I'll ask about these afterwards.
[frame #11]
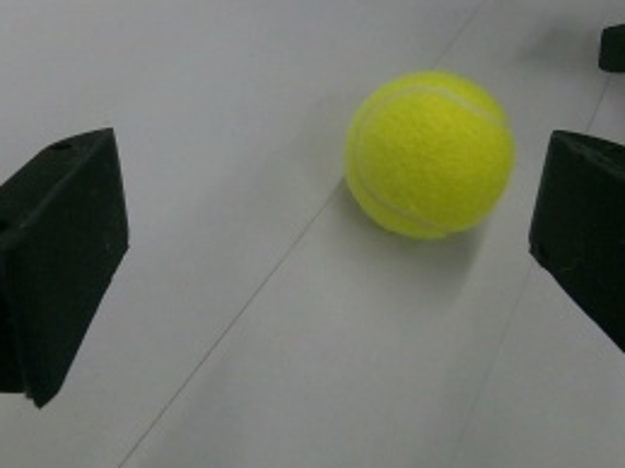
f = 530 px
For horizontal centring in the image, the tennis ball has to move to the left.
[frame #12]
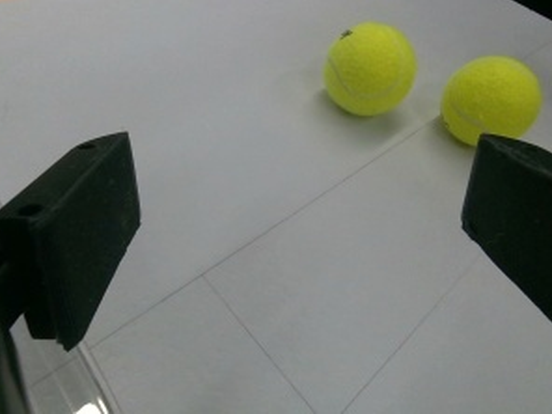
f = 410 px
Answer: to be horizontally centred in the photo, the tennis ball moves left.
